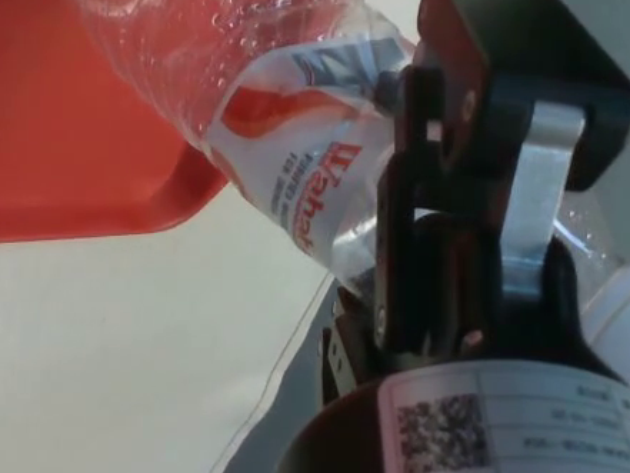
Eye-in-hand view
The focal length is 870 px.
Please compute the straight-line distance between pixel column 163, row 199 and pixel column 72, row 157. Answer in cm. 6.9 cm
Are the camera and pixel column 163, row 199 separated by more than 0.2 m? yes
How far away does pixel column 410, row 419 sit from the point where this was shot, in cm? 11.0 cm
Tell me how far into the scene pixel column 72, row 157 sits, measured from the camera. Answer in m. 0.380 m
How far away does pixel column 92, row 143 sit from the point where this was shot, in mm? 384 mm
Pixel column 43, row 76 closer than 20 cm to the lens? no
